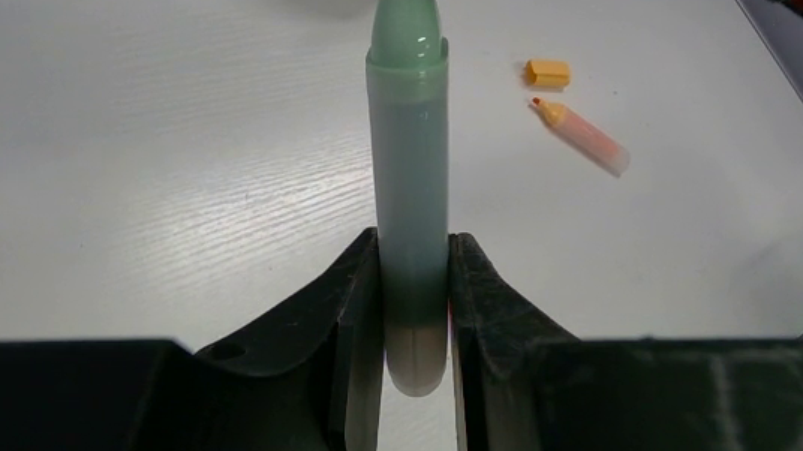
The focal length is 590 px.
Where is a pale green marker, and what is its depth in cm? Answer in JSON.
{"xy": [409, 48], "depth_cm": 9.8}
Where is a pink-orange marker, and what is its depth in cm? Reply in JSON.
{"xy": [562, 120], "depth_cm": 50.3}
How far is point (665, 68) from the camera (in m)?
0.617
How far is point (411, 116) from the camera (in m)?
0.103
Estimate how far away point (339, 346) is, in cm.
7.9
